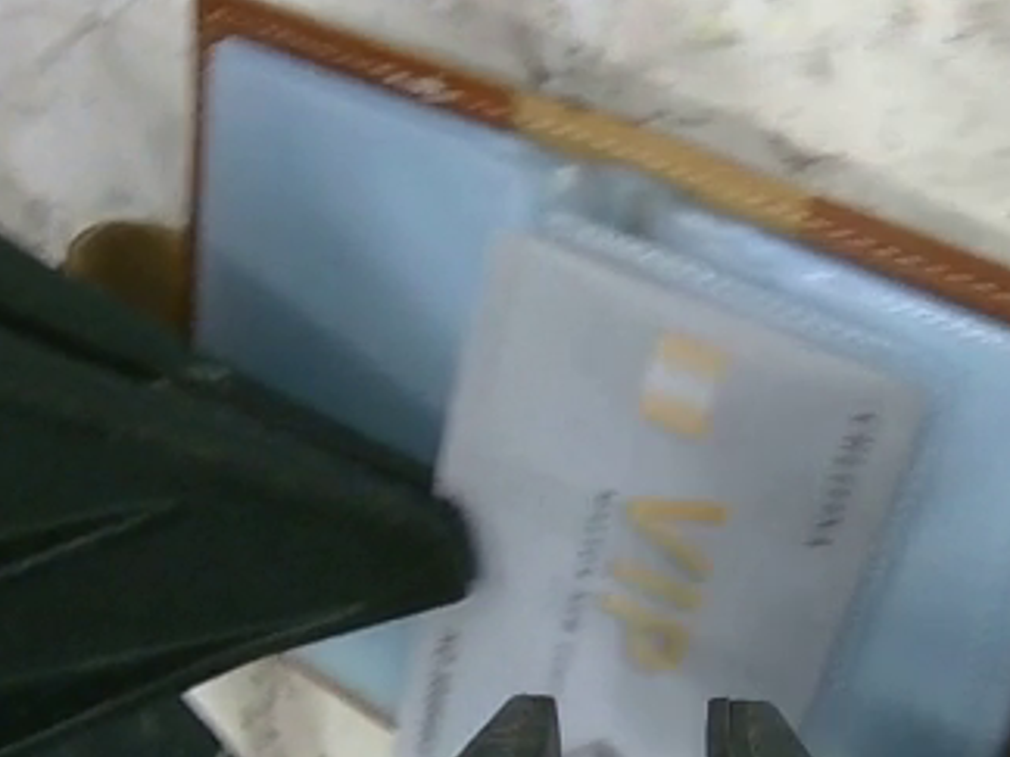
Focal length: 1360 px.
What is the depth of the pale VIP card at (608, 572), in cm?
18.0
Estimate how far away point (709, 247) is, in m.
0.162
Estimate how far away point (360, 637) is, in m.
0.204
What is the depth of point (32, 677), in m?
0.170
